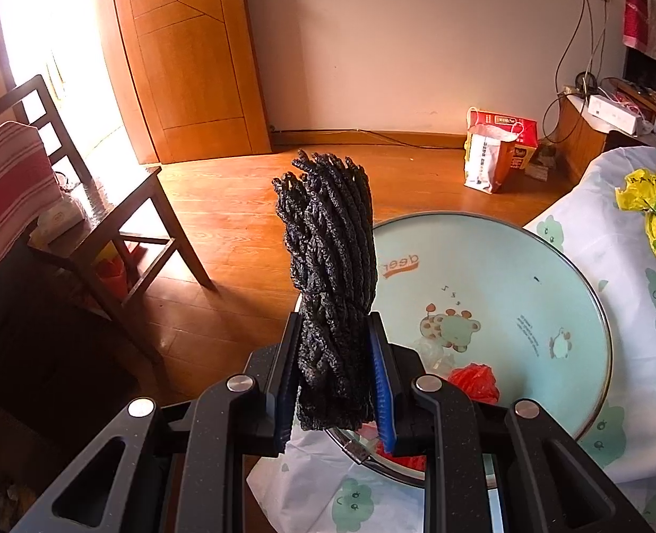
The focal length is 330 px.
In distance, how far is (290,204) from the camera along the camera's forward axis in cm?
14.1

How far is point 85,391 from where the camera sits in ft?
2.18

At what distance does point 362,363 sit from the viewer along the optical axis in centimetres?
10.1

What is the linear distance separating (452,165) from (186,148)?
5.005 ft

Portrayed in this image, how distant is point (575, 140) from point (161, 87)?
2219 millimetres

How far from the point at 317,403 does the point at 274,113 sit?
5.964 ft

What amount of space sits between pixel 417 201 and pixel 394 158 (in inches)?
14.73

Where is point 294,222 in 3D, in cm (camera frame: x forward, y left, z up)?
(13.6, 1.4, 1.9)

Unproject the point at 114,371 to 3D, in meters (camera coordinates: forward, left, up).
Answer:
(0.805, 0.646, -0.330)

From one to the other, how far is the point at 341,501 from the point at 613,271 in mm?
352

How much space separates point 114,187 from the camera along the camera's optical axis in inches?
29.92

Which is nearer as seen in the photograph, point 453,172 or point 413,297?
point 413,297

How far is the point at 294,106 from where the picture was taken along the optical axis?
1615 millimetres

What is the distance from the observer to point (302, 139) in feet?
5.65

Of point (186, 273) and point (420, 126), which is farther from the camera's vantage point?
point (420, 126)

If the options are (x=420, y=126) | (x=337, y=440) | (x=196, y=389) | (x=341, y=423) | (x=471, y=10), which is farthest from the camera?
(x=420, y=126)

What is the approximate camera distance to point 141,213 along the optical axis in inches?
55.54

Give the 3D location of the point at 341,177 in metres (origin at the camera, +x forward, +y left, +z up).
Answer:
(0.146, -0.006, 0.041)

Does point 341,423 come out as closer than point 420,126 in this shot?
Yes

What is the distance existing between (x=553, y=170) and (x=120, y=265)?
2090mm

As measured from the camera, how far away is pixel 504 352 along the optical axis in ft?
1.00

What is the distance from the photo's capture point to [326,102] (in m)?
1.57

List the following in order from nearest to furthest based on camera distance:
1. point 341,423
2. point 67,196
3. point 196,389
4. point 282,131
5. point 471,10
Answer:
point 341,423
point 67,196
point 196,389
point 471,10
point 282,131
